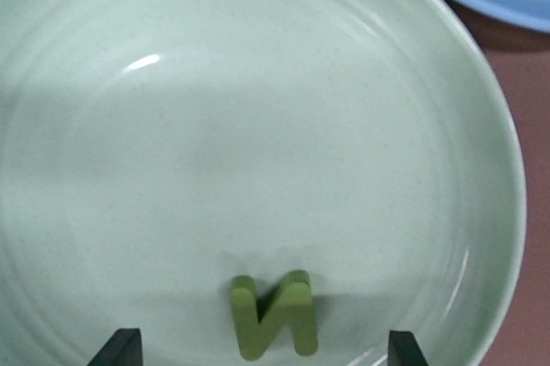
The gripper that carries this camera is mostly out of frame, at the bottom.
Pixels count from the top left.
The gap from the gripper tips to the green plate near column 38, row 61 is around 5 inches.
